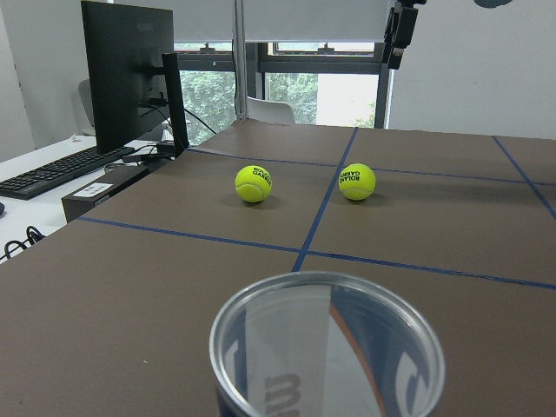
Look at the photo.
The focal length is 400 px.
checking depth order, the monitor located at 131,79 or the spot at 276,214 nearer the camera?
The spot at 276,214.

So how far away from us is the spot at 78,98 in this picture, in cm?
225.5 cm.

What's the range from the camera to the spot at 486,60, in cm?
205.9 cm.

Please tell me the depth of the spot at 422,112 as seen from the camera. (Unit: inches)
88.2 in.

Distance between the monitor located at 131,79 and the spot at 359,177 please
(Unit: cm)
62.7 cm.

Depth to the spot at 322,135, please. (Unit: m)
1.183 m.

